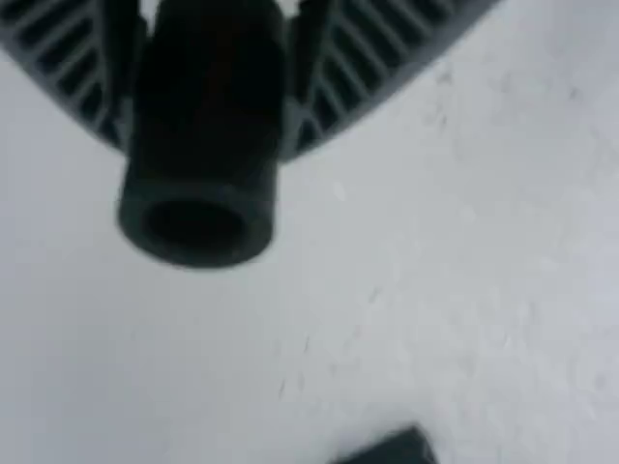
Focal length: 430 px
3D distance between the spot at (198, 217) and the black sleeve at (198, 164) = 12 millimeters.
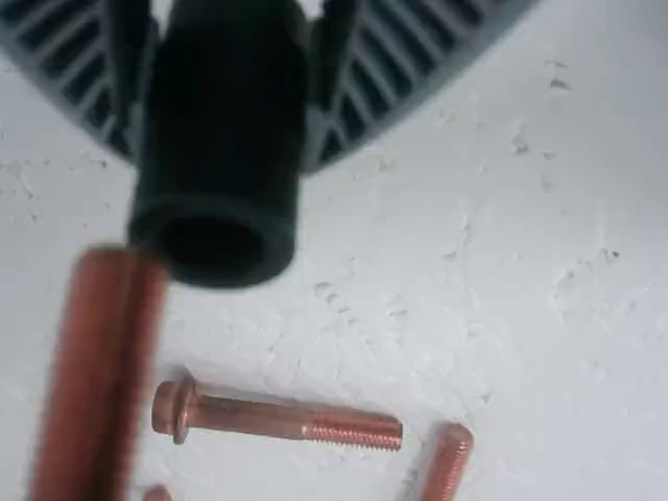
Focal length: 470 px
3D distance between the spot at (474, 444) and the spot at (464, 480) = 15 millimeters.
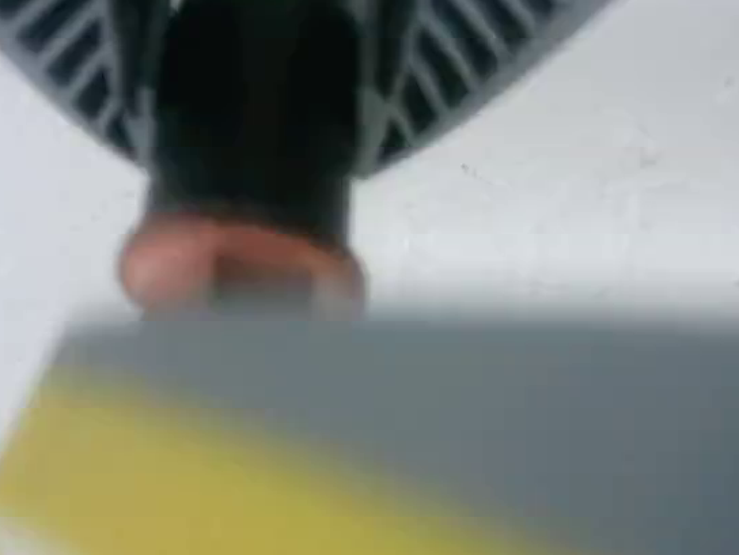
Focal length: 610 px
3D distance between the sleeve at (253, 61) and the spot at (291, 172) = 13 millimeters.
